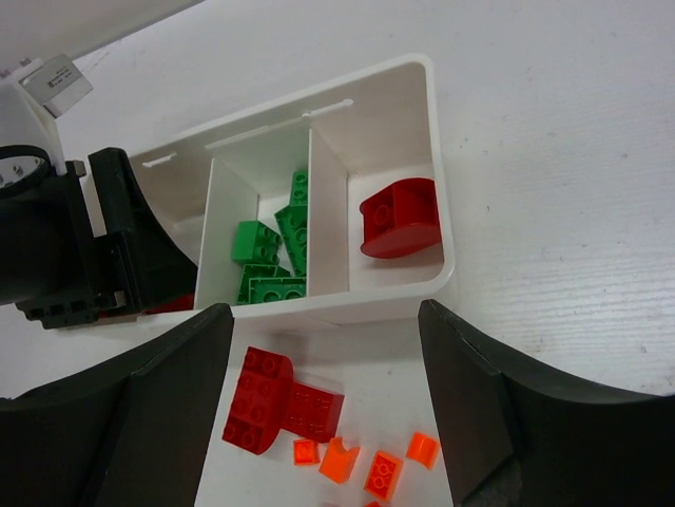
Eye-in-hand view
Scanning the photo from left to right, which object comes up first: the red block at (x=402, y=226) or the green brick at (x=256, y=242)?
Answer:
The green brick
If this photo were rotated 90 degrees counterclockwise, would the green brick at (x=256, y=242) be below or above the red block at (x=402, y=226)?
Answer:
Below
